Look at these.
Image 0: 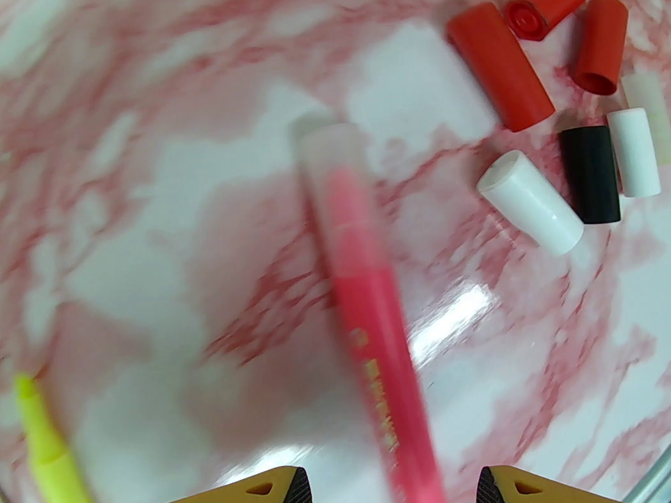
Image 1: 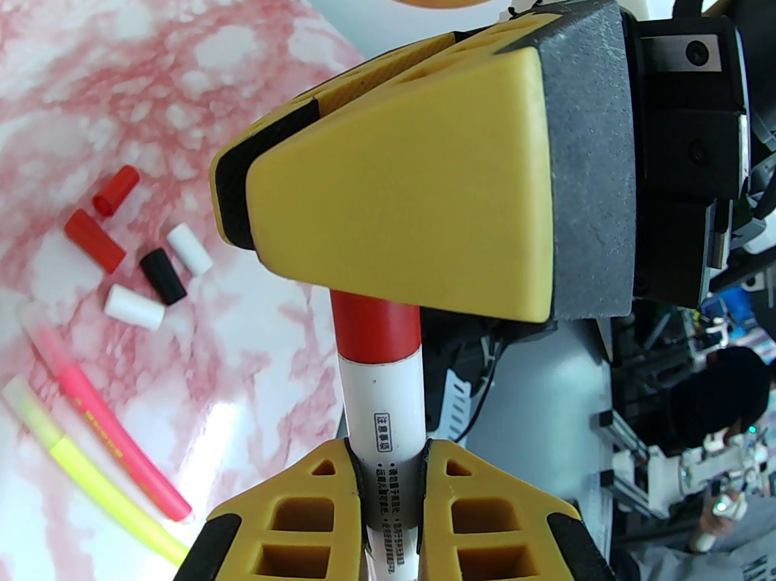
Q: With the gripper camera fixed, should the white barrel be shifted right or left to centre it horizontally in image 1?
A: Right
